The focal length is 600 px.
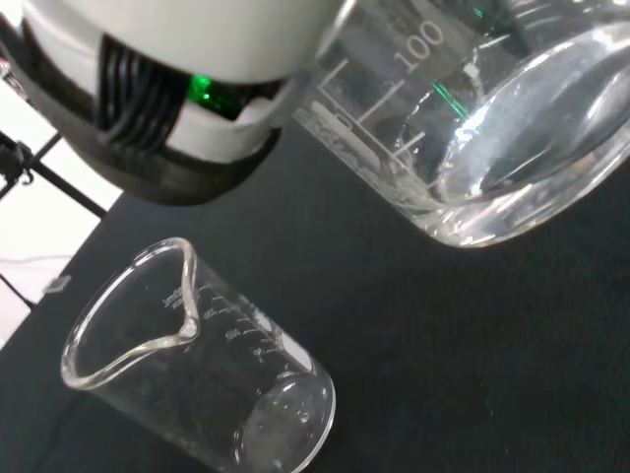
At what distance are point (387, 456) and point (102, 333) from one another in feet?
0.41

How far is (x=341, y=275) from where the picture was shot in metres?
0.34

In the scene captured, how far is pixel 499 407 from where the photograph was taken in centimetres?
22.4

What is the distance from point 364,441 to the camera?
25.0 centimetres

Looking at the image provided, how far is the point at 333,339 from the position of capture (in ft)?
1.00

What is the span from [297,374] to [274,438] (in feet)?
0.10

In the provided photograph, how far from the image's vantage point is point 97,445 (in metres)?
0.37

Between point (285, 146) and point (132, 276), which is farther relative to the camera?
point (285, 146)

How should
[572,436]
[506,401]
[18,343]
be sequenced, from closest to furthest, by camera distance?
[572,436] < [506,401] < [18,343]

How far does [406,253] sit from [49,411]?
0.29m

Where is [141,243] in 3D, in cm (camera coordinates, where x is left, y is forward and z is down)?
(16.3, 55.6, 0.6)

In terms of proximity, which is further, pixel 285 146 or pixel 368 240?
pixel 285 146

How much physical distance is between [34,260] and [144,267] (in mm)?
1659

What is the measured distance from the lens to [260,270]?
15.57 inches

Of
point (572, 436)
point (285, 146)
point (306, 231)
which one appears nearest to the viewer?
point (572, 436)

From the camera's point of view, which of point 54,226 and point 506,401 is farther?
point 54,226

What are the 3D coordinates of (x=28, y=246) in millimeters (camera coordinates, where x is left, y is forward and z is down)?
(825, 1728, 27)

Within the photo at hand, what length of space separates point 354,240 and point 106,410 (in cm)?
19.6

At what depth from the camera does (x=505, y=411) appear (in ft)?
0.73

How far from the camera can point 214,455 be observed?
26.7cm

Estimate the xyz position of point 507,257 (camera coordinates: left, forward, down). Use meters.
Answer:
(-0.085, 0.272, 0.009)

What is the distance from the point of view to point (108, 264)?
569mm

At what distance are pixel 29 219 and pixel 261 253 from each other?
1.53 meters
